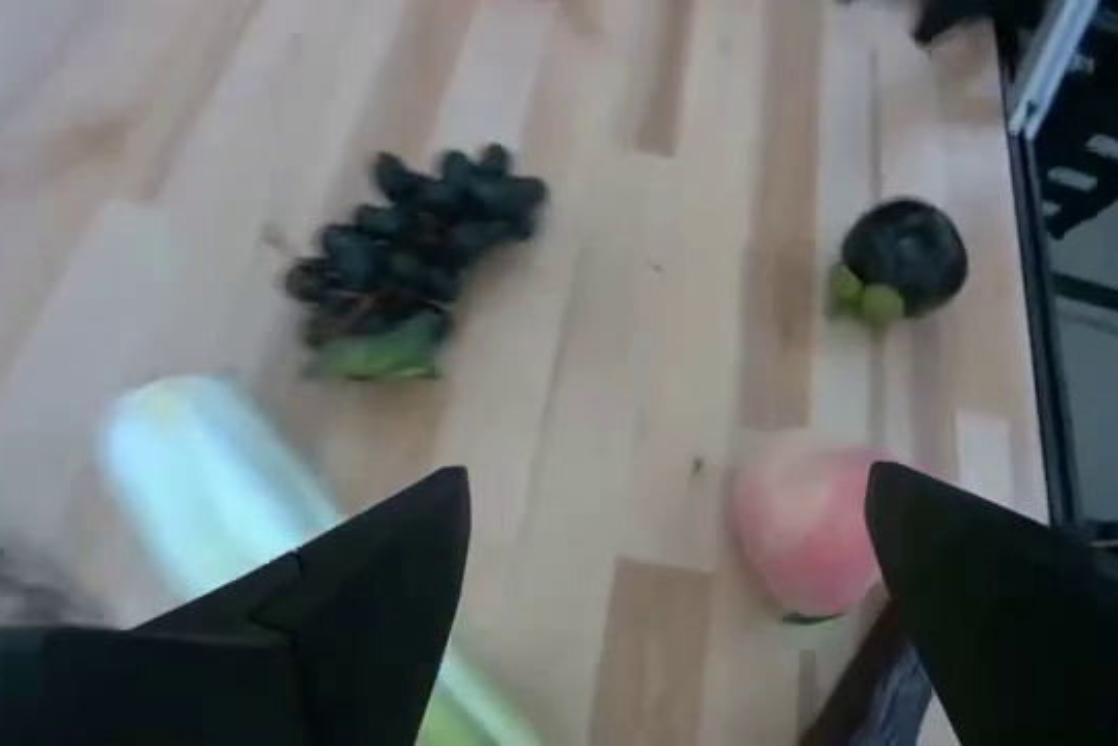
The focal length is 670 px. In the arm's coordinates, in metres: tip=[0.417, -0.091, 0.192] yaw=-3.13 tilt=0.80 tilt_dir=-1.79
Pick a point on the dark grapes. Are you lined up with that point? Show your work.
Dark grapes: pixel (413, 224)
Going straight down, the gripper lands at: (524, 610)
Error right in the image ≈ -0.063 m
Error up in the image ≈ 0.154 m
Image right, in the arm's axes = (cos(yaw), sin(yaw)) = (cos(-3.13), sin(-3.13)) = (-1.000, -0.012)
Image up, in the arm's axes = (-sin(yaw), cos(yaw)) = (0.012, -1.000)
Move = error right × image right + error up × image up = -0.063 × (-1.000, -0.012) + 0.154 × (0.012, -1.000) = (0.065, -0.153) m
Target = tip + move = (0.417, -0.091) + (0.065, -0.153) = (0.482, -0.244) m
Length of the move = √(0.065² + (-0.153)²) = 0.166 m
Lined up (within 0.02 m)? 0.166 ≥ 0.02, so no
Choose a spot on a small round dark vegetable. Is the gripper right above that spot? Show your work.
Small round dark vegetable: pixel (901, 251)
Going straight down, the gripper lands at: (524, 610)
Error right in the image ≈ 0.174 m
Error up in the image ≈ 0.170 m
Image right, in the arm's axes = (cos(yaw), sin(yaw)) = (cos(-3.13), sin(-3.13)) = (-1.000, -0.012)
Image up, in the arm's axes = (-sin(yaw), cos(yaw)) = (0.012, -1.000)
Move = error right × image right + error up × image up = 0.174 × (-1.000, -0.012) + 0.170 × (0.012, -1.000) = (-0.172, -0.172) m
Target = tip + move = (0.417, -0.091) + (-0.172, -0.172) = (0.245, -0.263) m
Length of the move = √((-0.172)² + (-0.172)²) = 0.243 m
Lined up (within 0.02 m)? 0.243 ≥ 0.02, so no
